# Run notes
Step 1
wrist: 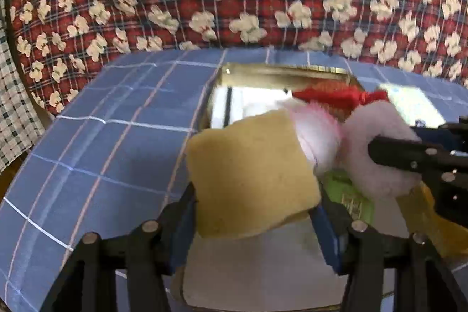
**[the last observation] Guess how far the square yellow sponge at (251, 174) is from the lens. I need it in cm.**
About 9.9 centimeters

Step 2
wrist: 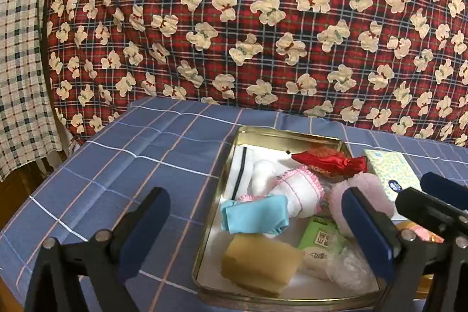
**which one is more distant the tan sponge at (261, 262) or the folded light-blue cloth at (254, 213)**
The folded light-blue cloth

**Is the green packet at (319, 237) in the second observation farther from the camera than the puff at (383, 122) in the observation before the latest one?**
Yes

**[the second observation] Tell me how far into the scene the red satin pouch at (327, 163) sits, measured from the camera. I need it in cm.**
About 29.4 centimeters

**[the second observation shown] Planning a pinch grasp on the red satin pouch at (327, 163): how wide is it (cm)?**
About 4.1 centimeters

